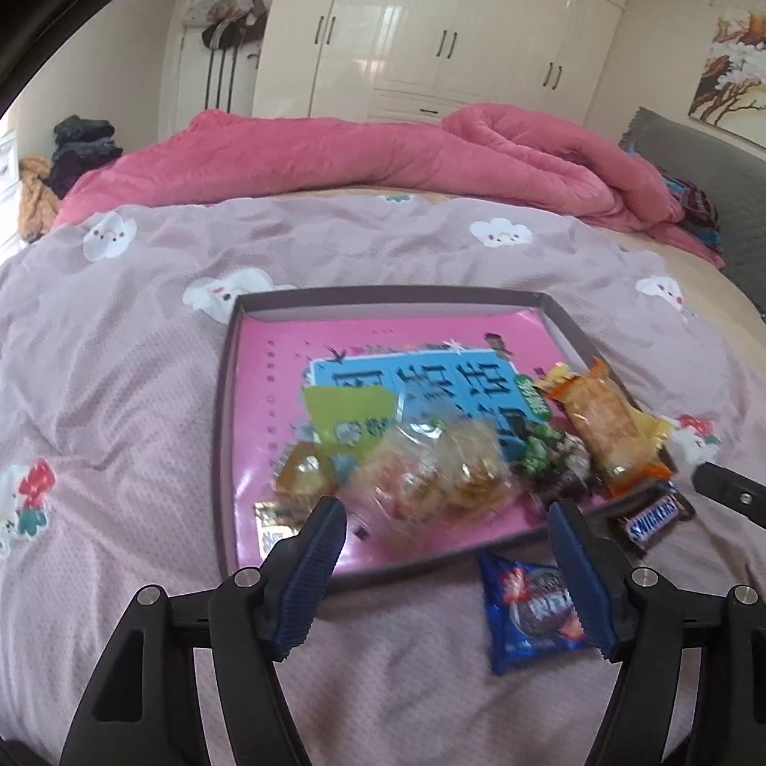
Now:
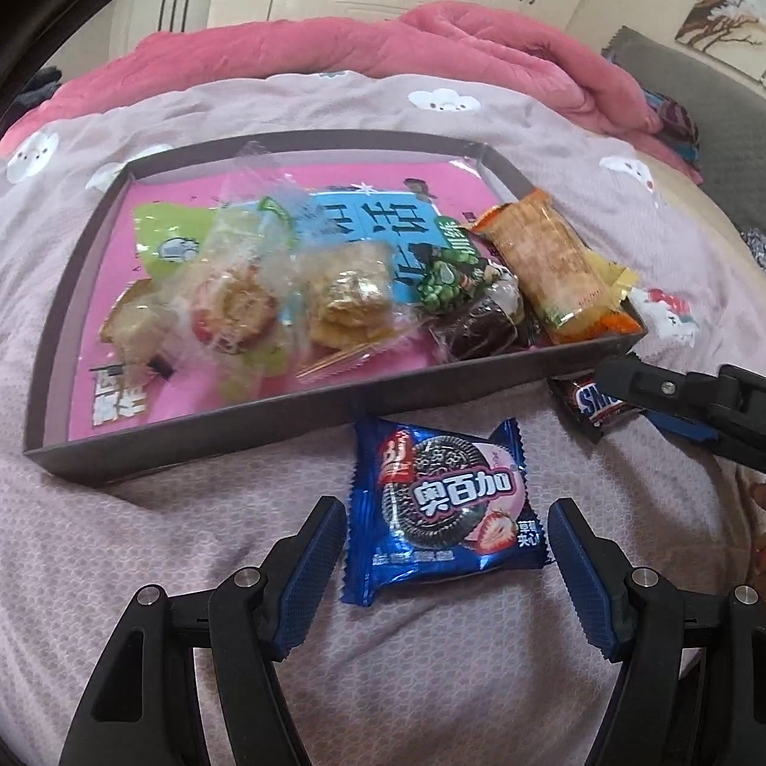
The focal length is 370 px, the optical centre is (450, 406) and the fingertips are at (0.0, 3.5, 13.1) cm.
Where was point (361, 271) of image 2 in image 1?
[484, 453]
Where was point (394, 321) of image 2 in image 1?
[506, 488]
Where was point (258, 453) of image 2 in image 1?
[415, 582]
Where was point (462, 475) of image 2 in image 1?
[557, 594]
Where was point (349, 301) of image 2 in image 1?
[480, 478]
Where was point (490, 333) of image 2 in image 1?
[571, 495]
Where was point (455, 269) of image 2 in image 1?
[545, 445]
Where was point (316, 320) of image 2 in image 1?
[455, 490]
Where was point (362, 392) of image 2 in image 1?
[490, 544]
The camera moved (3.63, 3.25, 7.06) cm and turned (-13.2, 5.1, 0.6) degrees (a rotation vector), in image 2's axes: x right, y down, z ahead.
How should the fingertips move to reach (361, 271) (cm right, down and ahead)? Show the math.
Same point in image 1: (484, 453)
Lens distortion: too large to triangulate
Depth ≈ 14.3 cm
Right of the camera ≈ -3.7 cm
Down from the camera ≈ -5.6 cm
Offset = (right, down, depth) − fingertips = (-3.7, -5.6, 14.3) − (0.0, 3.5, 13.1) = (-3.7, -9.1, 1.2) cm
Between the fingers? no
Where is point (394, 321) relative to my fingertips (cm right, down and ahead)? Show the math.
Same point in image 1: (506, 488)
Lens distortion: small
Without the rotation = (506, 488) rotated by (13.2, -5.1, -0.6) degrees = (472, 401)
Disparity in y = 401 − 321 = 80 px
Pixels from centre = 401 − 406 = -5 px
Depth = (focal length × move down − pixels from centre × move ahead) ÷ disparity = (370 × 3.25 − (-5) × 7.06) ÷ 80 = (1202.5 − (-35.3)) ÷ 80 = 1237.8 ÷ 80 = 15.5 cm
Right of the camera = (x − centre x) × depth ÷ focal length = (394 − 450) × 15.5 ÷ 370 = -2.3 cm
Down from the camera = (y − centre y) × depth ÷ focal length = (321 − 406) × 15.5 ÷ 370 = -3.6 cm
Offset = (right, down, depth) − fingertips = (-2.3, -3.6, 15.5) − (0.0, 3.5, 13.1) = (-2.3, -7.1, 2.4) cm
Between the fingers? no
